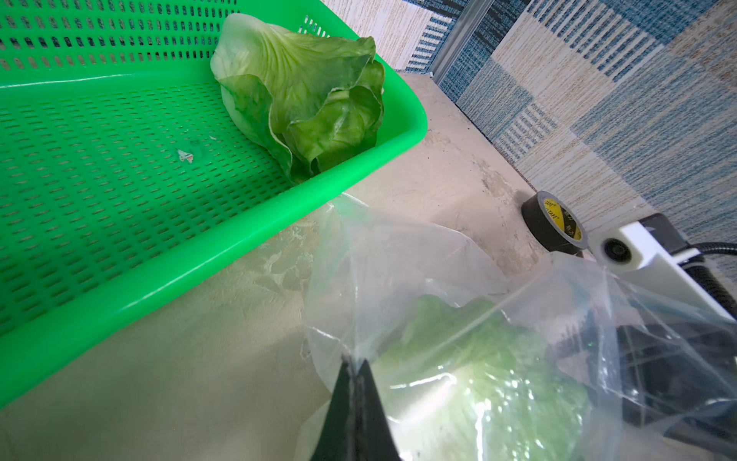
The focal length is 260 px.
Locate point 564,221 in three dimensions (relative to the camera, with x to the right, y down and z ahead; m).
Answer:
(0.363, -0.004, 0.450)

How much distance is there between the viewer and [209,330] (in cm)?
16.9

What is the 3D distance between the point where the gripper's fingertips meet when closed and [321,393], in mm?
103

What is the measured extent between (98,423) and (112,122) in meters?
0.203

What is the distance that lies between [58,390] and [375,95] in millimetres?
279

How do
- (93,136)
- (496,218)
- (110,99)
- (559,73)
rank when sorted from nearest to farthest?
1. (93,136)
2. (110,99)
3. (496,218)
4. (559,73)

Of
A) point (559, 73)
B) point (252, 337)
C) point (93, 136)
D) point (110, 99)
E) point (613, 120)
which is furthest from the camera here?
point (559, 73)

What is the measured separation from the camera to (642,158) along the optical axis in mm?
422

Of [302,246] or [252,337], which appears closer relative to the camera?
[252,337]

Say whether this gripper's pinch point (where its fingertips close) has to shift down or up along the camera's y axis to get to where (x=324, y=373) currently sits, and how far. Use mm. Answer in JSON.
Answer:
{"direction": "down", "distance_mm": 49}

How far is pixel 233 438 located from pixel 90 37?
30.3 centimetres

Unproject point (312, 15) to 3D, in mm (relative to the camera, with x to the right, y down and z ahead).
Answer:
(-49, -217, 287)

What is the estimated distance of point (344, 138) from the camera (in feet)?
0.813

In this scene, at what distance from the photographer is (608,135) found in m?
0.444

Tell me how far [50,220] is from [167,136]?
0.098 meters

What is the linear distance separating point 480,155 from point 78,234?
1.790 ft

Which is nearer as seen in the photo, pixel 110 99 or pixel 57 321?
pixel 57 321

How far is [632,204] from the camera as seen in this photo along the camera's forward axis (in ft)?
1.464

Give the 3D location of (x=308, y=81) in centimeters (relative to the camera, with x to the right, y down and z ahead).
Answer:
(-3.6, -10.0, 19.3)

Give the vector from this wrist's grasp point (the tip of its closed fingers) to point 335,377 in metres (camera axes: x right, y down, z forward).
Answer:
(-0.015, 0.052, 0.089)

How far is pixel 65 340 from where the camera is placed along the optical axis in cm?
7.4

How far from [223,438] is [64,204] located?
0.562 ft

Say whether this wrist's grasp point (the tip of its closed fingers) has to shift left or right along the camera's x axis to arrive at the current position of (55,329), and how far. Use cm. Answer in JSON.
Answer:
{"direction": "left", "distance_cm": 8.6}

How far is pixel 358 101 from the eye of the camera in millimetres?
230

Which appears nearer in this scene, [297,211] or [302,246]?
[297,211]

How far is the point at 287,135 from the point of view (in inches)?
7.95

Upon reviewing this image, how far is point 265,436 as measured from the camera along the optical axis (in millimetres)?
153
